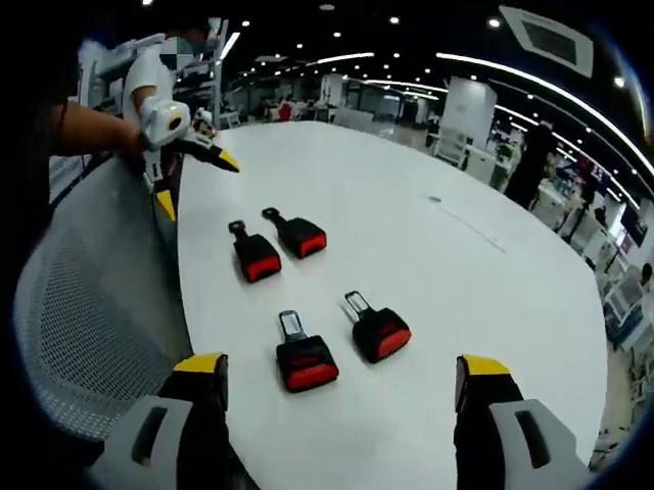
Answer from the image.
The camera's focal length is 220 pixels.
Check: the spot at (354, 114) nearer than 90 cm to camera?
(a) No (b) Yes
(a)
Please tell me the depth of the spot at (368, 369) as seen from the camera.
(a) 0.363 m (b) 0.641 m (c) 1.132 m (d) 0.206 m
(d)
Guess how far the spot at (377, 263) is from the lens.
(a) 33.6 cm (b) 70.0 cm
(a)
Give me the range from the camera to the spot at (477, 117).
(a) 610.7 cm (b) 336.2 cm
(b)
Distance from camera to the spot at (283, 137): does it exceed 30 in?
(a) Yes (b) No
(a)
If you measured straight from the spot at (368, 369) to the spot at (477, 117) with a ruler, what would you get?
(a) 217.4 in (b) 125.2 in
(a)
